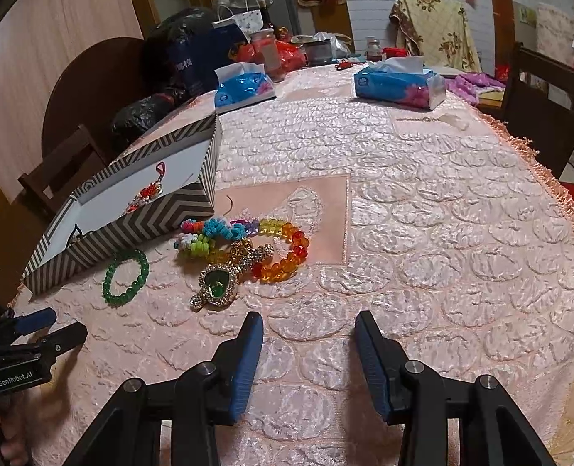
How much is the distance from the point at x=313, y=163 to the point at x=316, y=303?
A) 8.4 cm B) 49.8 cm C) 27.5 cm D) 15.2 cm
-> D
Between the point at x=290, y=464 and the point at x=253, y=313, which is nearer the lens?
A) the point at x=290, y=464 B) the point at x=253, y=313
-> A
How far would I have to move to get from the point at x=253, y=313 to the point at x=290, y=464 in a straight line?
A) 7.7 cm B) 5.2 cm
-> A
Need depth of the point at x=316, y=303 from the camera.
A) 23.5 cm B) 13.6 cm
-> B
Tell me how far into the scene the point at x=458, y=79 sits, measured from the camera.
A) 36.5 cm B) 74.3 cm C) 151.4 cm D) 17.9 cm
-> C
